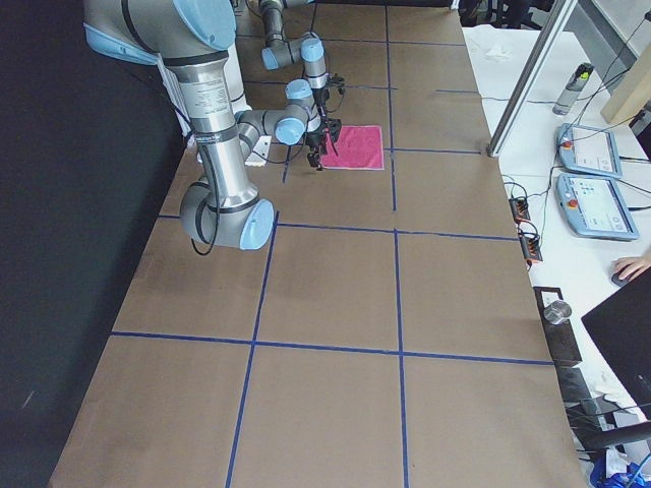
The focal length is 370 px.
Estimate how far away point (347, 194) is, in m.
1.328
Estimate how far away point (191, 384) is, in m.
0.957
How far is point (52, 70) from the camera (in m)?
0.839
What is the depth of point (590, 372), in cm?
107.3
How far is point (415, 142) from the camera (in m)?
1.488
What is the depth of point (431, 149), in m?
1.459
